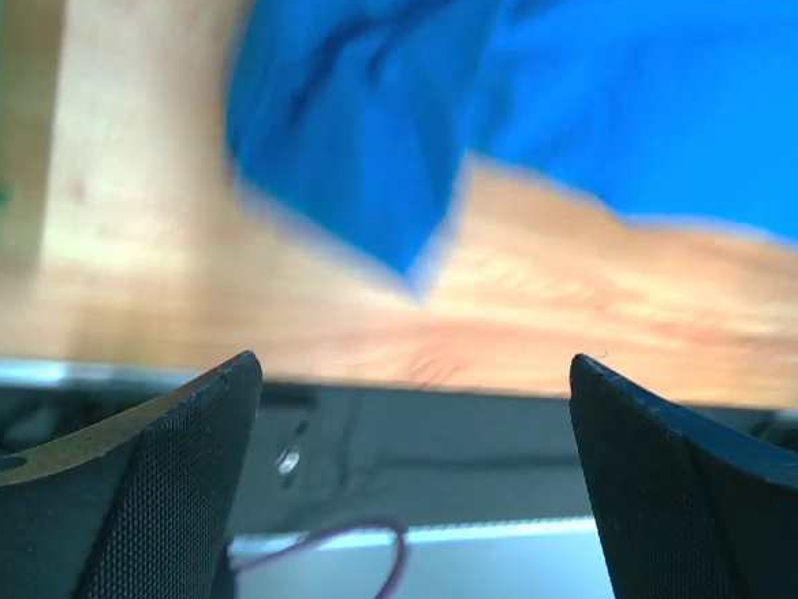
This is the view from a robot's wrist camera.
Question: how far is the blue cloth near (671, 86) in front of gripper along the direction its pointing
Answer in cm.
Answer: 21.0 cm forward.

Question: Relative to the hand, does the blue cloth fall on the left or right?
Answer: Right, that's it.

